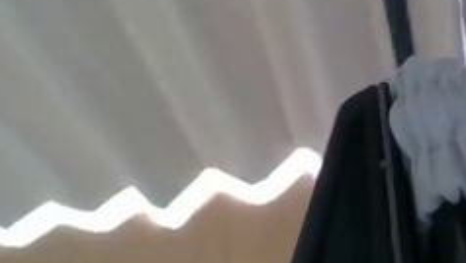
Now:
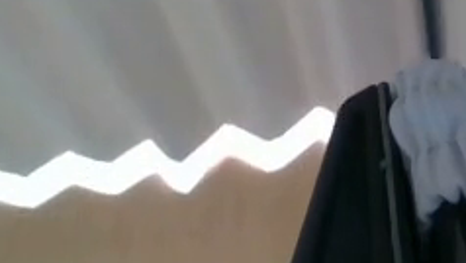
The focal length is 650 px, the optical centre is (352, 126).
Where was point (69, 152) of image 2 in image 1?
[50, 202]
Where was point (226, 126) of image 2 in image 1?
[209, 170]
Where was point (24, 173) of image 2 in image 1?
[5, 225]
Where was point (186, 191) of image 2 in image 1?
[175, 227]
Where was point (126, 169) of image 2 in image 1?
[110, 217]
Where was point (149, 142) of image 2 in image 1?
[132, 189]
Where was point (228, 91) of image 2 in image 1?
[209, 132]
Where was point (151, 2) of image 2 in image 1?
[129, 47]
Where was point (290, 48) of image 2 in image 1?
[271, 86]
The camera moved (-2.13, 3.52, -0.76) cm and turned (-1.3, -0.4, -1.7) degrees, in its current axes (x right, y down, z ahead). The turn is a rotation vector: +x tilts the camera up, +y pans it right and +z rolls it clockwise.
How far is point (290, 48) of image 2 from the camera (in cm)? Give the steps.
Match in image 1: (271, 86)
Lens distortion: small
With the camera's turn undone = (271, 86) rotated by (1.3, 0.4, 1.7) degrees = (277, 69)
Disparity in y = 69 - 48 = 21 px
Pixels from centre = 69 - 126 = -57 px
Depth = (focal length * move down - pixels from centre * move ahead) / disparity = (650 * 3.52 - (-57) * (-0.76)) / 21 = (2288 - 43.32) / 21 = 2244.68 / 21 = 106.9 cm
